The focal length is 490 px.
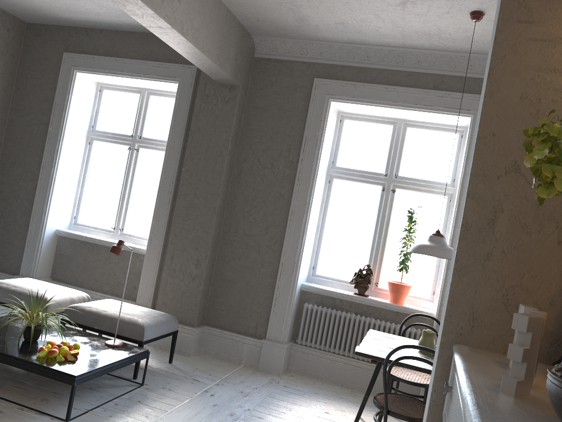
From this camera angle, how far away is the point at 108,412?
3.32 m

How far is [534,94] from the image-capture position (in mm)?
1227

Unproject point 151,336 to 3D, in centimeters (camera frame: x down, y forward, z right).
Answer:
(106, 411, -127)

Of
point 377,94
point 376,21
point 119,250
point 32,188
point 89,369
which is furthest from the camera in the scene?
point 32,188

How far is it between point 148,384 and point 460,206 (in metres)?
3.11

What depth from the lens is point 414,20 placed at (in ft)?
13.0

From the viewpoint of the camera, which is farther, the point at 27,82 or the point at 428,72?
the point at 27,82

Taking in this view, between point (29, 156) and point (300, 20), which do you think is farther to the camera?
point (29, 156)

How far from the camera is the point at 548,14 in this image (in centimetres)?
123

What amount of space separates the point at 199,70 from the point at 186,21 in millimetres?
1501

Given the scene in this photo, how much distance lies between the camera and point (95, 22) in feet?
18.0

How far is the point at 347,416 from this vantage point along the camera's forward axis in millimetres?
4043

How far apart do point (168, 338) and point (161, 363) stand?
0.44m

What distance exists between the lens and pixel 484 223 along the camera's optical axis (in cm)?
124

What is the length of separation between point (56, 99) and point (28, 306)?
8.53 feet

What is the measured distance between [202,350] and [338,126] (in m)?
2.75

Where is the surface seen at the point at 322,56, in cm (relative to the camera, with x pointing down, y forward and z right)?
(-156, 492, 21)

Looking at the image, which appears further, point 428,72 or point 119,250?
point 428,72

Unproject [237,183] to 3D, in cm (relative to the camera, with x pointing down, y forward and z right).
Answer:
(-28, 507, -67)

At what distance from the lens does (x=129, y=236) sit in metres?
5.81

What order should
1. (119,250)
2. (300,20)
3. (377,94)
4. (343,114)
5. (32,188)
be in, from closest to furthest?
(119,250), (300,20), (377,94), (343,114), (32,188)

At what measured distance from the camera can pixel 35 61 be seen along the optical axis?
231 inches

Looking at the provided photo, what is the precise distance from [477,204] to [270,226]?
12.4 ft
